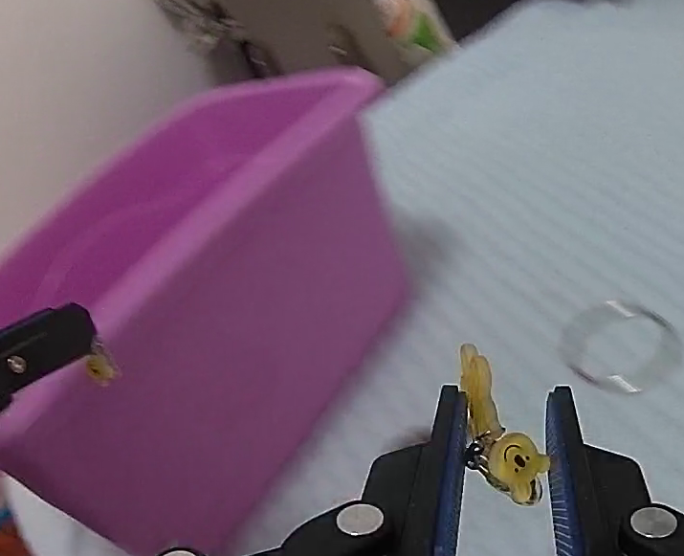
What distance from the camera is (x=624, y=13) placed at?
0.825m

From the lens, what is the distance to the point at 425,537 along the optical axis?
0.076 meters

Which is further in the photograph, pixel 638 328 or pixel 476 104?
pixel 476 104

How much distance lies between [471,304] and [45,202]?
3.968ft

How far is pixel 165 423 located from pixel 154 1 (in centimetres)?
135.9

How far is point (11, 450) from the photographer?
0.754ft

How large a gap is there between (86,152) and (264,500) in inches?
47.68

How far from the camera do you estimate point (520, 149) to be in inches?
23.34

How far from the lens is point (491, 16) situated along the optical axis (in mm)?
1100

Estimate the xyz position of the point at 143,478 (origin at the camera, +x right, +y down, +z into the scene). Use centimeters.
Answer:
(-11.5, 10.7, 30.0)

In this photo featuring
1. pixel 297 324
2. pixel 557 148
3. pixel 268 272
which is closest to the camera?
pixel 268 272

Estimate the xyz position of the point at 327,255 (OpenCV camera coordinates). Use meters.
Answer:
(-0.010, -0.015, 0.387)

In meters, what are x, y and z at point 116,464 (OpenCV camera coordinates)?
(-0.124, 0.095, 0.284)

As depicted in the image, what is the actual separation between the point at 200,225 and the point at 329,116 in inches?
4.29

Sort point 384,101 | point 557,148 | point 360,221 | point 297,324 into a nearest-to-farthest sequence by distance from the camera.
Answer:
1. point 297,324
2. point 360,221
3. point 557,148
4. point 384,101

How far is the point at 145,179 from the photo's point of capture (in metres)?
0.515

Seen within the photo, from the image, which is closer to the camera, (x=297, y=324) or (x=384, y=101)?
(x=297, y=324)

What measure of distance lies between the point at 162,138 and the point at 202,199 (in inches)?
2.82

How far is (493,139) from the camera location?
0.631 meters

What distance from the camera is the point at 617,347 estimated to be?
350 millimetres

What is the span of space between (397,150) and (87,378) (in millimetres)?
514

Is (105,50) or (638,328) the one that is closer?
(638,328)

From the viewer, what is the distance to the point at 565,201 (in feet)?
1.619
